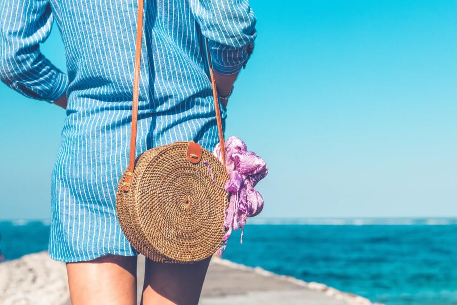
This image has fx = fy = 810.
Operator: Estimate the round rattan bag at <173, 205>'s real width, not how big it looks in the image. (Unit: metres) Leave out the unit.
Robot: 0.20
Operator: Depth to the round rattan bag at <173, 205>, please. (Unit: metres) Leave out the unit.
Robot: 1.34
